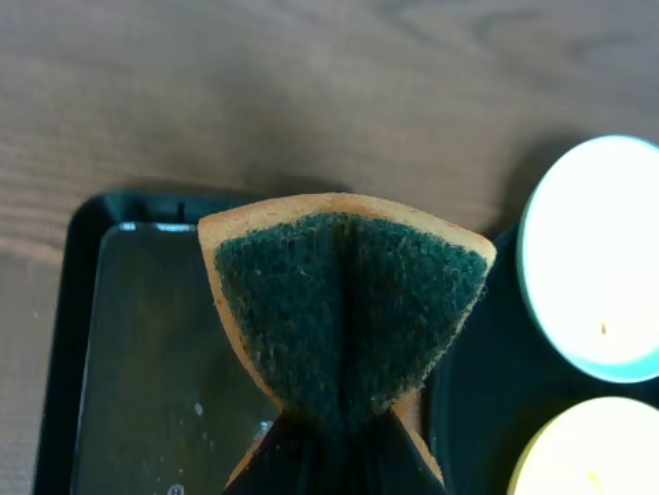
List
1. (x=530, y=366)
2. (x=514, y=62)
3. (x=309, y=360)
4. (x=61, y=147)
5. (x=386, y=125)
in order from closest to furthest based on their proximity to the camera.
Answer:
(x=309, y=360) → (x=61, y=147) → (x=530, y=366) → (x=386, y=125) → (x=514, y=62)

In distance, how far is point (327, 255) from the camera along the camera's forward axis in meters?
0.080

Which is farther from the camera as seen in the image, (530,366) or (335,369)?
(530,366)

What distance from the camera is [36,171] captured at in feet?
0.936

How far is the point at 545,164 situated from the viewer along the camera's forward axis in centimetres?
38.4

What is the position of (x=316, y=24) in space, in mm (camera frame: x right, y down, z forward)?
(-11, -184, 366)

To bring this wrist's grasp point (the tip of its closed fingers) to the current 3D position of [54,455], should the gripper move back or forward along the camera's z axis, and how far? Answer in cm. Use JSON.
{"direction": "forward", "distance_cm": 13.0}

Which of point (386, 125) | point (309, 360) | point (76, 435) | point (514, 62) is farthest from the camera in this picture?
point (514, 62)

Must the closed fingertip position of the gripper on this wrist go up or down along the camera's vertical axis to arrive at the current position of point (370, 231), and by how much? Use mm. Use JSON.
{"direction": "up", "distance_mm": 37}

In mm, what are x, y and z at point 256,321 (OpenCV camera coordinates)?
(-13, 13, 79)

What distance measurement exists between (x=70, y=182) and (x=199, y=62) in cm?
12.6

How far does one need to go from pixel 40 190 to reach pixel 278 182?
5.97 inches

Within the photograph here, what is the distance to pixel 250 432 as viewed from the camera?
0.894 ft

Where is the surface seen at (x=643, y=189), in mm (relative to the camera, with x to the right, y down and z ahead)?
(261, -49, 364)

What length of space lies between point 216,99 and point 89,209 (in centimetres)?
12.4

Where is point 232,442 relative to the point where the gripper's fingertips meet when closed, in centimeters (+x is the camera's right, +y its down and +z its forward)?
(-5.9, 8.3, 17.4)

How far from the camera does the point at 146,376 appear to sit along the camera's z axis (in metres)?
0.267

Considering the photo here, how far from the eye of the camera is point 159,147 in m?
0.308

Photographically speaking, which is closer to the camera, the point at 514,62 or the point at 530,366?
the point at 530,366

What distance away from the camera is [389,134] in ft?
1.164

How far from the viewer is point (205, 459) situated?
26.3 centimetres

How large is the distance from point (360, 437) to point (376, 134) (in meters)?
0.307

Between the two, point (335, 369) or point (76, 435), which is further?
point (76, 435)

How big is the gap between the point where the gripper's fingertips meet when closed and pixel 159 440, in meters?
0.208

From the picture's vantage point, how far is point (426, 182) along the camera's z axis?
351mm

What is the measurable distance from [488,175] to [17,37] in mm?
360

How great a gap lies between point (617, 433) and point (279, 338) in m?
0.350
